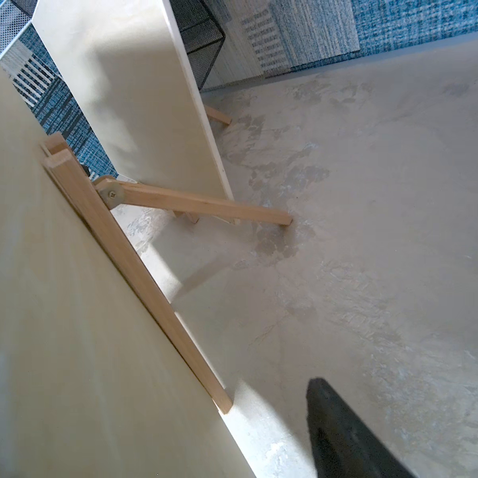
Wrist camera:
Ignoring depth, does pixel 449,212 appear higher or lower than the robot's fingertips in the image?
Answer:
Higher.
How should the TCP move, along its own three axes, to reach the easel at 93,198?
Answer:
3.2 in left, 1.3 in up, 4.0 in forward.
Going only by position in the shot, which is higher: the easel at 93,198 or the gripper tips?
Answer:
The easel at 93,198.
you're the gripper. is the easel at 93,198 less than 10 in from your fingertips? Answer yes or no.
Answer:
Yes.
